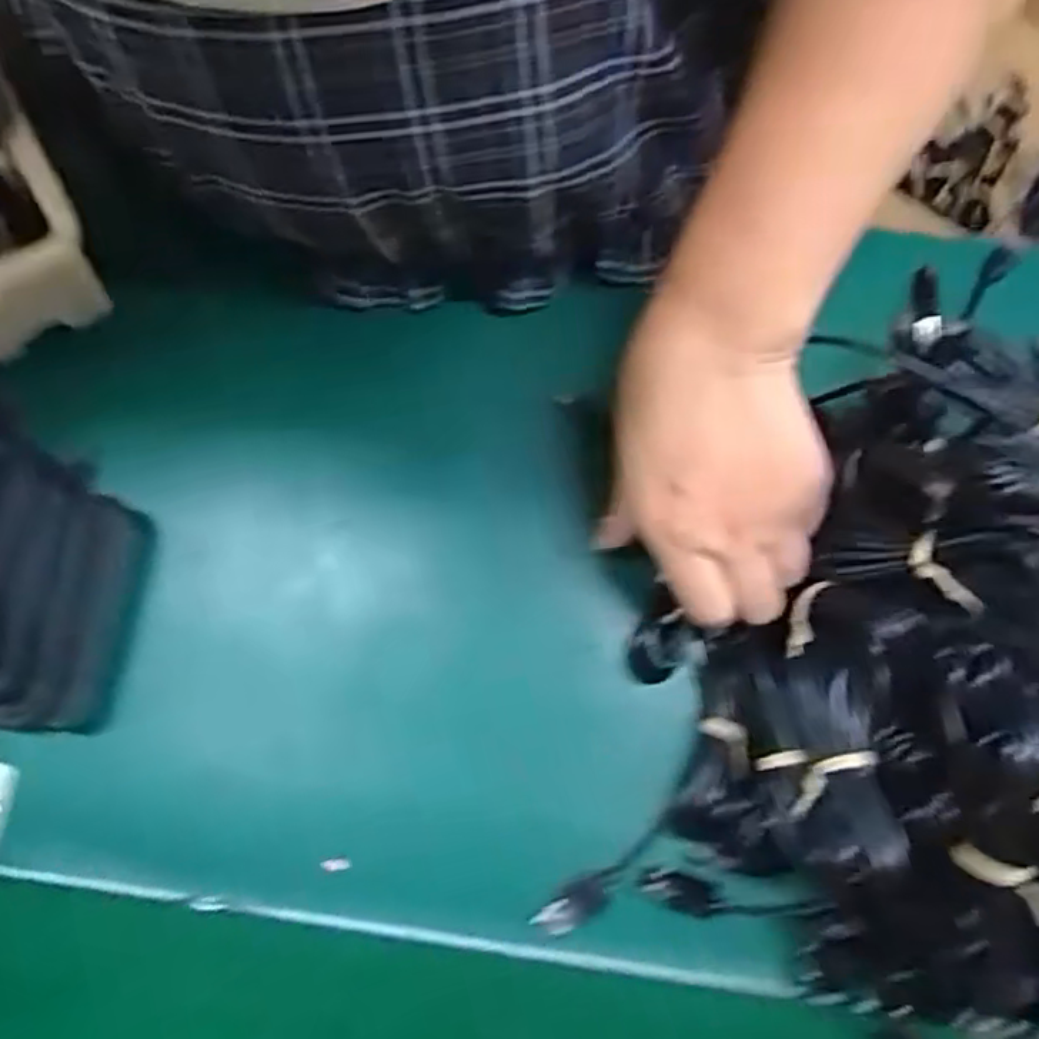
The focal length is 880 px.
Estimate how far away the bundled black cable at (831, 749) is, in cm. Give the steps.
Opposite edges: (803, 654), (858, 869)
Actual size ≈ 8.1 cm
Size in pixels = √((858 − 803)² + (869 − 654)²) = 222 px
Distance = focal length × actual size ÷ size in pixels = 880 × 8.1 ÷ 222 = 32.1 cm
